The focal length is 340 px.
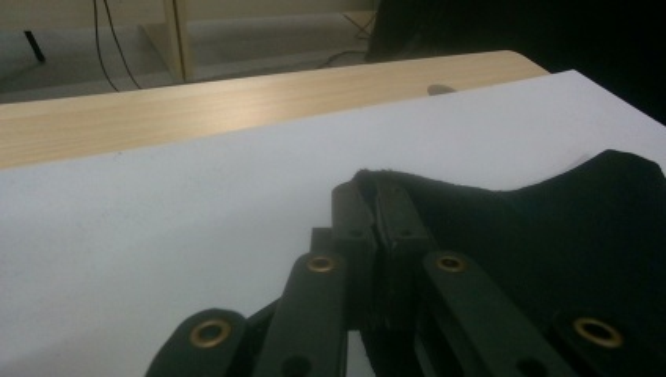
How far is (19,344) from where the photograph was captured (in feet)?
0.490

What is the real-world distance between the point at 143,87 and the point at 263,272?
4.515 ft

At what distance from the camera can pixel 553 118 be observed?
1.295 feet

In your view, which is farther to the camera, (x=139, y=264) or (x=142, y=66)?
(x=142, y=66)

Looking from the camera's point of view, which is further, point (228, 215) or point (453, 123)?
point (453, 123)

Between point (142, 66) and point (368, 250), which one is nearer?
point (368, 250)

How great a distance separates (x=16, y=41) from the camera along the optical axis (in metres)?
1.333

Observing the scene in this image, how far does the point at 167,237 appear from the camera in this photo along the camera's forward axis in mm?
198

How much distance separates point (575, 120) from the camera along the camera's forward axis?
40.4 cm

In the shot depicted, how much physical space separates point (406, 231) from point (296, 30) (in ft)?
6.671

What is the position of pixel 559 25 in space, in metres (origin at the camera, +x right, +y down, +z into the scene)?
(0.700, -0.503, 1.046)

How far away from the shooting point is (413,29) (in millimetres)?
1369

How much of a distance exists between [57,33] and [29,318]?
1.778 metres

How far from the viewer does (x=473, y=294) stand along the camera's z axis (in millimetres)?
61

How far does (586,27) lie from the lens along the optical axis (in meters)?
0.990

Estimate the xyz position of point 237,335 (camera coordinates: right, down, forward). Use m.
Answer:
(-0.016, 0.024, 0.056)

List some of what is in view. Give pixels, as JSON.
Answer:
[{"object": "black cloth", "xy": [550, 236]}]

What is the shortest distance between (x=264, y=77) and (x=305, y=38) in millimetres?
1645
